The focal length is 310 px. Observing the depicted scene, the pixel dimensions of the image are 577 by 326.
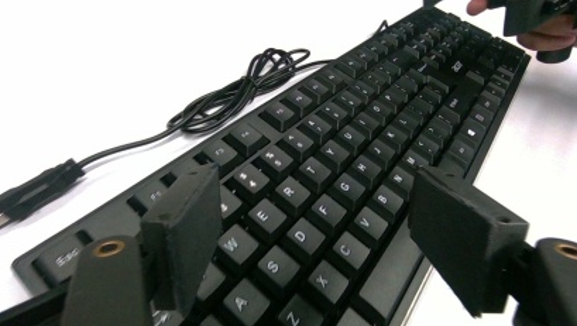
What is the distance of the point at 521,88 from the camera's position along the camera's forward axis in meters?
0.295

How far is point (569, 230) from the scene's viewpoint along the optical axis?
0.193 metres

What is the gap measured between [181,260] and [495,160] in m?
0.234

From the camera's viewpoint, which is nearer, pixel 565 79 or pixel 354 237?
pixel 354 237

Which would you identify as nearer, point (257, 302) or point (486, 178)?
point (257, 302)

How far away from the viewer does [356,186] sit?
0.527 feet

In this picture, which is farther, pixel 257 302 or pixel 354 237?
pixel 354 237

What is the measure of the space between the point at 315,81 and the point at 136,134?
12.0 cm

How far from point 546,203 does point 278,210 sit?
18.8 centimetres

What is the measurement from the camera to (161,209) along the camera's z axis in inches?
2.72

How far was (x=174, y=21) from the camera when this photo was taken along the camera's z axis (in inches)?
10.83

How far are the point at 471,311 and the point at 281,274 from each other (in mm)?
71

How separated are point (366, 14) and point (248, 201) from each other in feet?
0.945

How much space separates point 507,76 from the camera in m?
0.279

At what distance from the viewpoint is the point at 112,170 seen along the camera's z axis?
6.46 inches

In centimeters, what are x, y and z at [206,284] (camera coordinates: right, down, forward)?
(-3.1, 4.6, 11.7)

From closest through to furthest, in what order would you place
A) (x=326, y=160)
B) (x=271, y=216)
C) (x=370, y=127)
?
(x=271, y=216)
(x=326, y=160)
(x=370, y=127)

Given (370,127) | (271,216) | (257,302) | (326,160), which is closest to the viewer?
(257,302)

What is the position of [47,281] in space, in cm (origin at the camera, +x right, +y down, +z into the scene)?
(-8.7, 4.3, 11.0)

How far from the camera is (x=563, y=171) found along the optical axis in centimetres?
22.7

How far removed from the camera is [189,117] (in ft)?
0.594

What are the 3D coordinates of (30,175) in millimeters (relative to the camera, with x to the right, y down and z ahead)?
(-130, 6, 154)

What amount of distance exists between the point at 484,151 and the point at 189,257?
21.0cm
